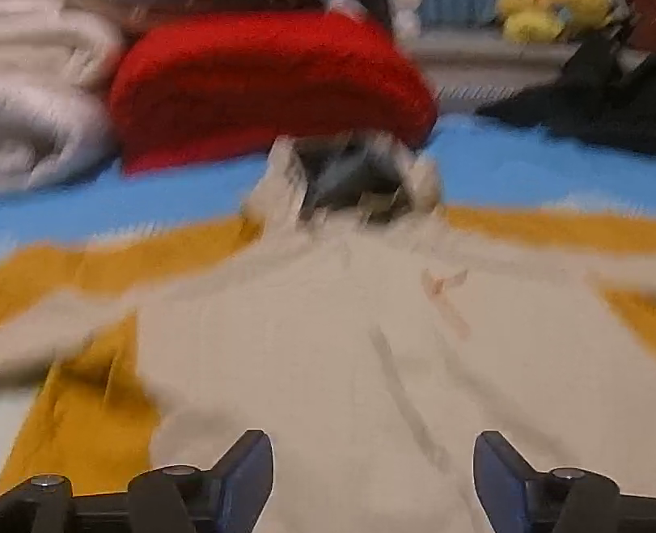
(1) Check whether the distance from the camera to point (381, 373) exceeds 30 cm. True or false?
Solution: true
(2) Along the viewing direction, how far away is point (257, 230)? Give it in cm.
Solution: It's about 69.9 cm away.
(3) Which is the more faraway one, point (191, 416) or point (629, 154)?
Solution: It's point (629, 154).
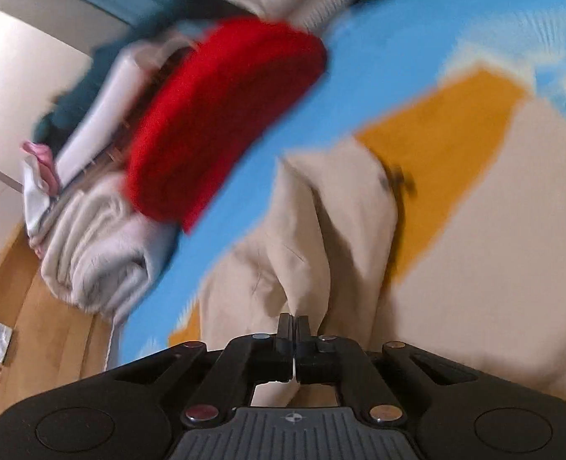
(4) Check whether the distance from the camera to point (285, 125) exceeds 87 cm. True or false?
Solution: false
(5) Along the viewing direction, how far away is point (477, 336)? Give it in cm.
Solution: It's about 16.7 cm away.
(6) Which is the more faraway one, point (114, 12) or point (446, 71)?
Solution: It's point (114, 12).
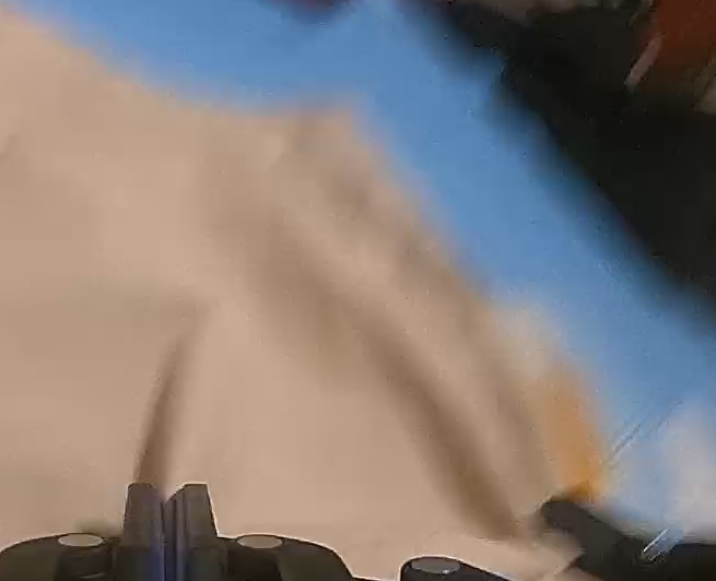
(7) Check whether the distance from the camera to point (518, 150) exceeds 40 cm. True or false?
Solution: true
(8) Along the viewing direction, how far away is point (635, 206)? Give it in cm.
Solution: It's about 91.8 cm away.
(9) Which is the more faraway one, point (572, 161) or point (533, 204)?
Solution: It's point (572, 161).
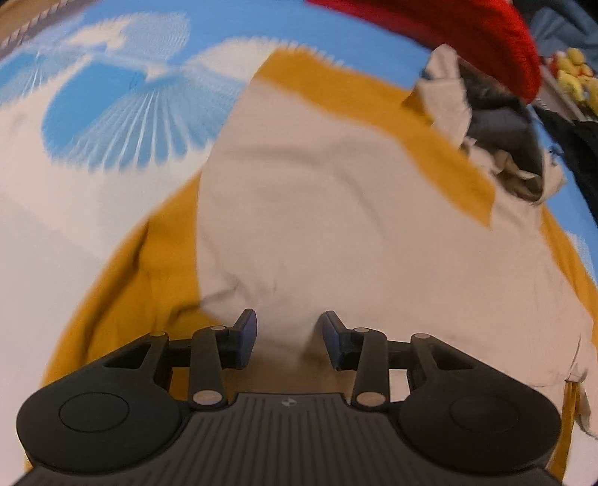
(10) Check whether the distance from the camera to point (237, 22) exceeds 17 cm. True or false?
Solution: true
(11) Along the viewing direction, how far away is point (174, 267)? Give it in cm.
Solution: It's about 15.2 cm away.
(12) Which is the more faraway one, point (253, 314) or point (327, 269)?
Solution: It's point (327, 269).
